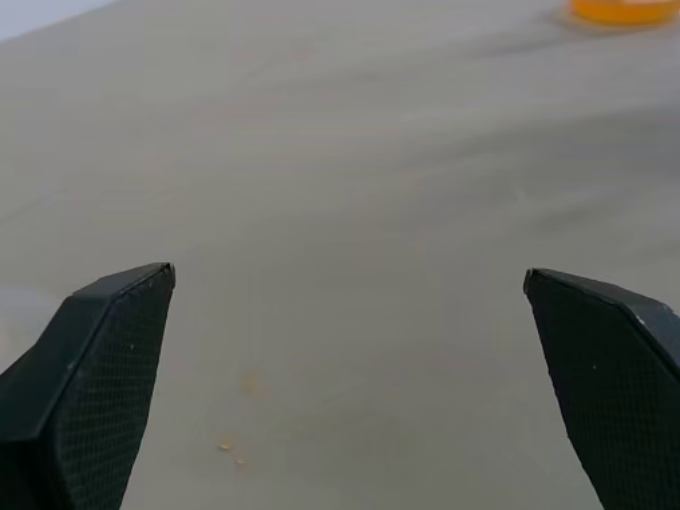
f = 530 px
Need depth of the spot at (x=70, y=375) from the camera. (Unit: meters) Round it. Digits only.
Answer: 0.06
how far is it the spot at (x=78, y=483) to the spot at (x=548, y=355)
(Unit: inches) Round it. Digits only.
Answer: 3
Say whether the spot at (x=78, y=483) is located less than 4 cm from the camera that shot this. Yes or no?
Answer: no
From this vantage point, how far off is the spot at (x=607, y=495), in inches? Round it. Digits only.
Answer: 3
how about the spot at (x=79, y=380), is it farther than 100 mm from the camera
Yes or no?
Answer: no
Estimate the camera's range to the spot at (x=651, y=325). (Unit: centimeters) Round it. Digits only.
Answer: 7
